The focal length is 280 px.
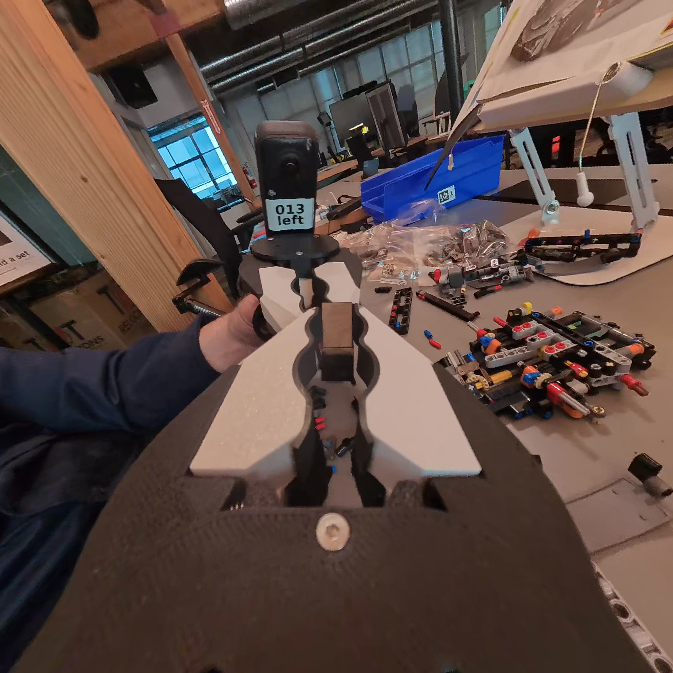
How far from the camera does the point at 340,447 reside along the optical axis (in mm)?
234

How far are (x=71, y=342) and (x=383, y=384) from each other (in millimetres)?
3206

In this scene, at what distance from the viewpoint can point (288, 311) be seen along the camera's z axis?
0.538ft

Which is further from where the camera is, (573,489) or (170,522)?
(573,489)

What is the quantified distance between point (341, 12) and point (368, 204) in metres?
5.83

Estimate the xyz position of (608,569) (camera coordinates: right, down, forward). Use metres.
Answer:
(0.131, 0.112, 0.136)

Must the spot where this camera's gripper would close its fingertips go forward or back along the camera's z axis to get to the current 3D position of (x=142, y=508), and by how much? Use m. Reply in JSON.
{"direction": "back", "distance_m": 0.097}

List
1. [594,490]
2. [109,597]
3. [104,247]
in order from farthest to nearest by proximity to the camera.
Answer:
[104,247] → [594,490] → [109,597]

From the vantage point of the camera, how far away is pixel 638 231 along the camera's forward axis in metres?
0.30

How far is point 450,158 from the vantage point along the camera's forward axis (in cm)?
44.4

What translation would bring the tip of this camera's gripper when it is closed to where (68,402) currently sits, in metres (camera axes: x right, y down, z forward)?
(-0.311, 0.091, 0.174)

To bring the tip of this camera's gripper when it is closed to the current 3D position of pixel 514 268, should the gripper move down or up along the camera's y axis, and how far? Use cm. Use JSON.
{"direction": "up", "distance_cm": 6.7}

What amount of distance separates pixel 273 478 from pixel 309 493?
164mm

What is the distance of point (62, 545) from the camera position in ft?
0.87

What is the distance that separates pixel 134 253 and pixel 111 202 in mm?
114

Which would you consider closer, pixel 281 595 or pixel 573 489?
pixel 281 595

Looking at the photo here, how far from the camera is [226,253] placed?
4.880 feet

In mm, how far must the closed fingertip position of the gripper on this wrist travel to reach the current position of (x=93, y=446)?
369

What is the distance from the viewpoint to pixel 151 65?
14.757 feet

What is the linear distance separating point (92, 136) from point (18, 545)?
2.354ft

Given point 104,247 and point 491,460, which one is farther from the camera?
point 104,247

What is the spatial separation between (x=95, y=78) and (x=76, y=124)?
5.32 meters

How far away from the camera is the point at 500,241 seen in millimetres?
384

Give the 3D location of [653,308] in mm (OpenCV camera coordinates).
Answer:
(275, -24, 245)

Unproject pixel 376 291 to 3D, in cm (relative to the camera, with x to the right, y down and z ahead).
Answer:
(6.3, -7.1, 44.6)

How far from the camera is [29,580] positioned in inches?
9.67

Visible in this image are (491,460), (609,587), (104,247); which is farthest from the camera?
(104,247)
